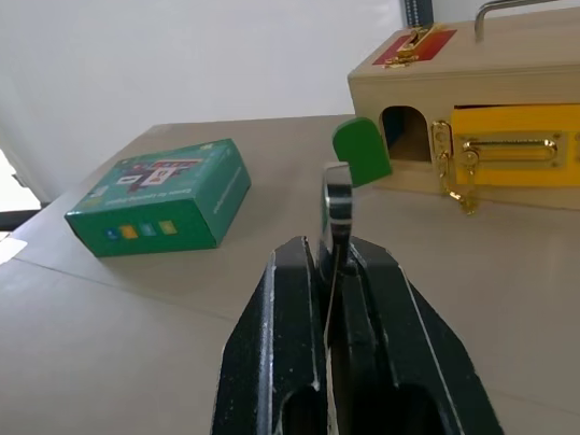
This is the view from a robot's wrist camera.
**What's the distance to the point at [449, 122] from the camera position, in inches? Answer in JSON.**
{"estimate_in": 14.8}

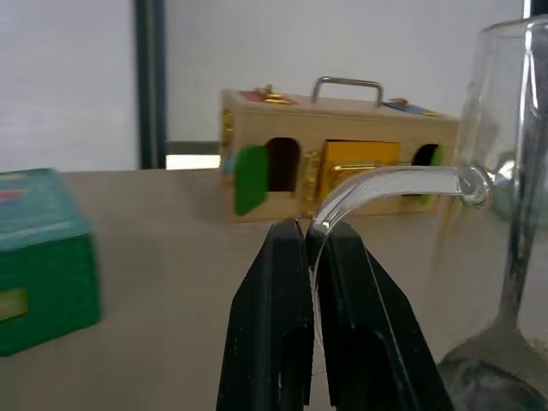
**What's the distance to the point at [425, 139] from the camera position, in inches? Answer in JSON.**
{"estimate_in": 16.6}

